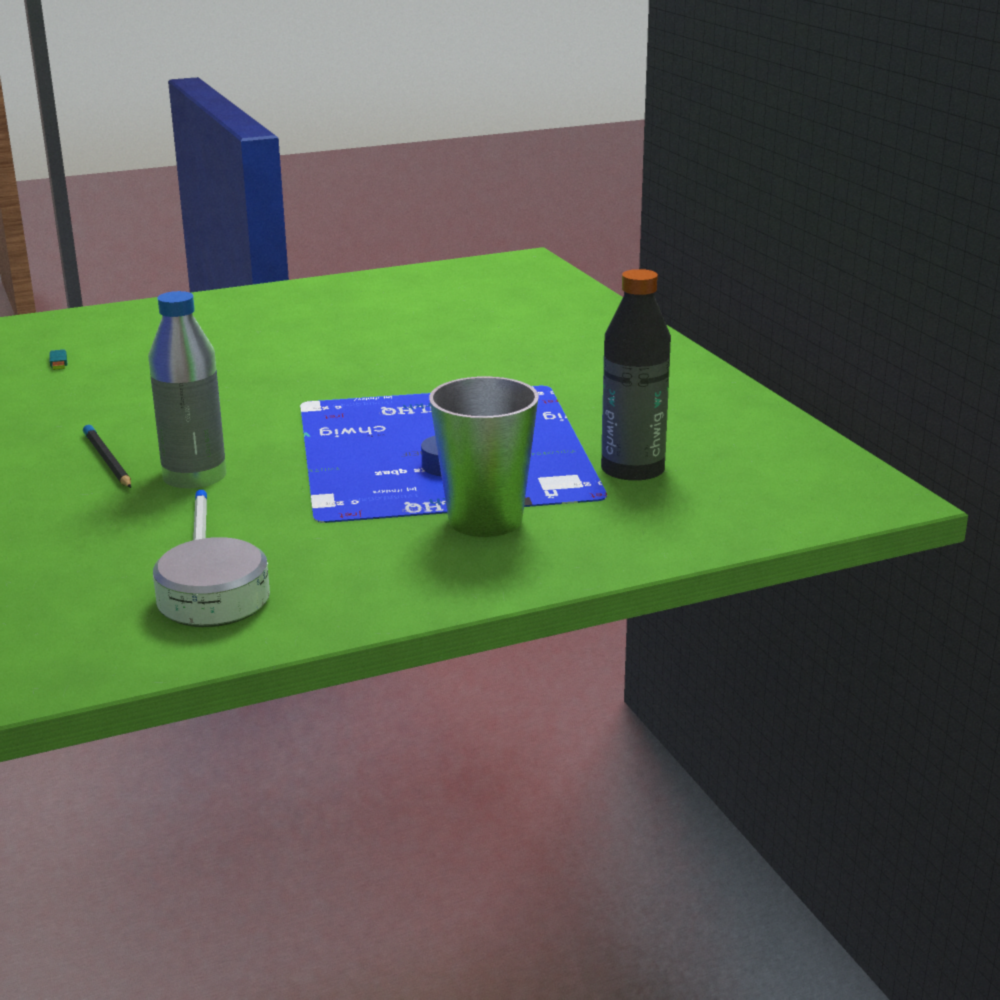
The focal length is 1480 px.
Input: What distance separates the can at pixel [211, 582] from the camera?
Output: 1.08m
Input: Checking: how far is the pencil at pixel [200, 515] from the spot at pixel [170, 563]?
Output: 0.13m
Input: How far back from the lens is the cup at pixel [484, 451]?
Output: 1.17m
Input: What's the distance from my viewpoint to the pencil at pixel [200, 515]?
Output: 1.24m
